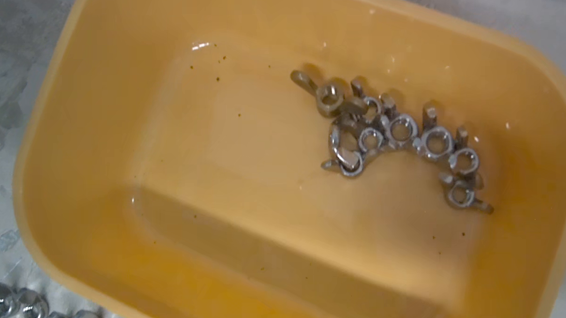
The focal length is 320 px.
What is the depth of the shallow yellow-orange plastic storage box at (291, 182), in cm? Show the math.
Actual size ≈ 24.8 cm
Endpoints: (40, 91), (561, 281)
Size in the image = sqrt((561 - 40)^2 + (281 - 91)^2) = 555 px
Depth = focal length * actual size / size in the image = 320 * 24.8 / 555 = 14.3 cm
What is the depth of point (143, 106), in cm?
20.9
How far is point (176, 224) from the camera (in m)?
0.210
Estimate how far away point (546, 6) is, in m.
0.195
